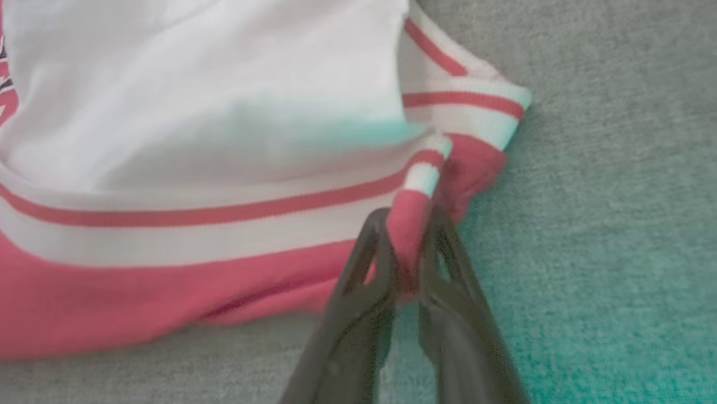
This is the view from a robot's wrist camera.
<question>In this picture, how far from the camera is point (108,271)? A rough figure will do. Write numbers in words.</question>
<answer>one hundred nineteen millimetres</answer>
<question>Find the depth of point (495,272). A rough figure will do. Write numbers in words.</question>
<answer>one hundred one millimetres</answer>
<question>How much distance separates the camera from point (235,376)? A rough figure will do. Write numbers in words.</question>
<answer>one hundred fifteen millimetres</answer>
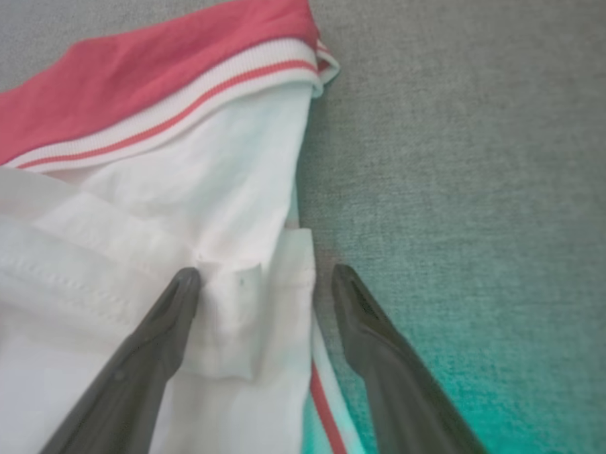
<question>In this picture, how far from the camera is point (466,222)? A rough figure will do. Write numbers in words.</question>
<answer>one hundred one millimetres</answer>
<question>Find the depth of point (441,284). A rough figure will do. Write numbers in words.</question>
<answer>ninety-five millimetres</answer>
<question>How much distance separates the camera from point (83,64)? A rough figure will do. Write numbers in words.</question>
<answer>one hundred seventeen millimetres</answer>
